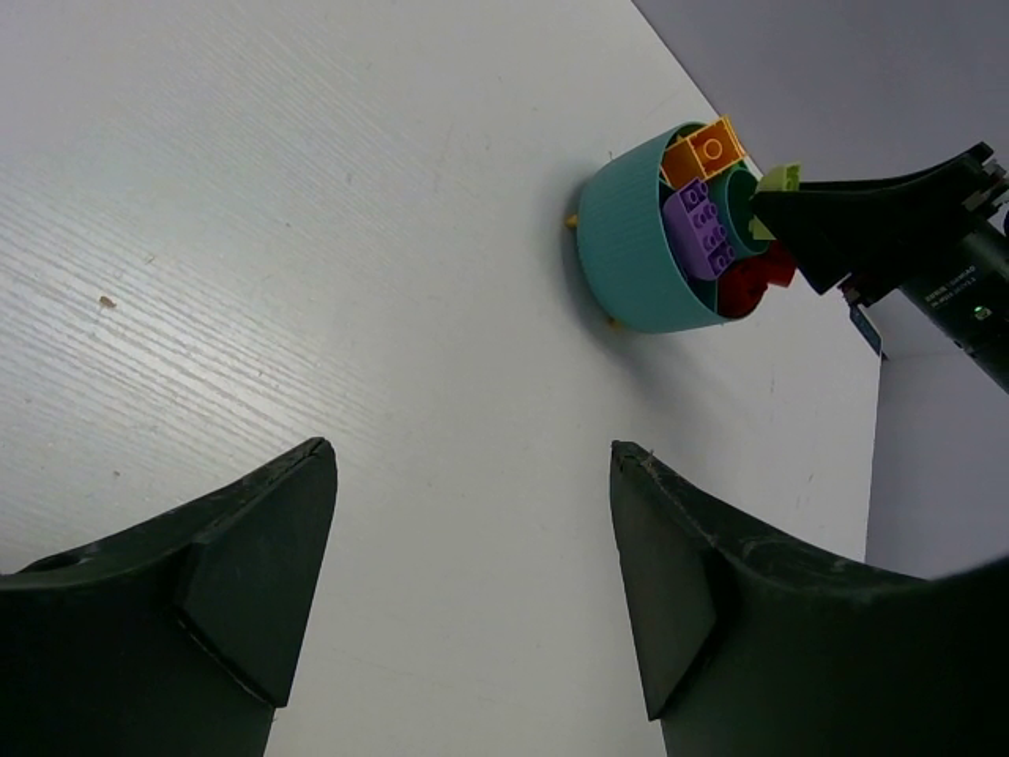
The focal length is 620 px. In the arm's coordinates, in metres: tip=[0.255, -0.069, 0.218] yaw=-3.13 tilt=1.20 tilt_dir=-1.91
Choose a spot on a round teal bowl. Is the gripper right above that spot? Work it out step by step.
Round teal bowl: pixel (639, 284)
Spot straight below the gripper: (205, 475)
Offset right in the picture ~ 0.260 m
Offset up in the picture ~ 0.139 m
Picture right, in the arm's axes = (cos(yaw), sin(yaw)) = (cos(-3.13), sin(-3.13)) = (-1.000, -0.012)
Picture up, in the arm's axes = (-sin(yaw), cos(yaw)) = (0.012, -1.000)
Move = offset right * picture right + offset up * picture up = 0.260 * (-1.000, -0.012) + 0.139 * (0.012, -1.000) = (-0.258, -0.142) m
Target = tip + move = (0.255, -0.069) + (-0.258, -0.142) = (-0.003, -0.211) m
Distance to move = sqrt((-0.258)**2 + (-0.142)**2) = 0.294 m
Lined up (within 0.02 m)? 0.294 >= 0.02, so no
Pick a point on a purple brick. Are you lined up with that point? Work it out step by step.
Purple brick: pixel (696, 232)
Spot straight below the gripper: (205, 475)
Offset right in the picture ~ 0.253 m
Offset up in the picture ~ 0.159 m
Picture right, in the arm's axes = (cos(yaw), sin(yaw)) = (cos(-3.13), sin(-3.13)) = (-1.000, -0.012)
Picture up, in the arm's axes = (-sin(yaw), cos(yaw)) = (0.012, -1.000)
Move = offset right * picture right + offset up * picture up = 0.253 * (-1.000, -0.012) + 0.159 * (0.012, -1.000) = (-0.251, -0.162) m
Target = tip + move = (0.255, -0.069) + (-0.251, -0.162) = (0.004, -0.231) m
Distance to move = sqrt((-0.251)**2 + (-0.162)**2) = 0.299 m
Lined up (within 0.02 m)? 0.299 >= 0.02, so no
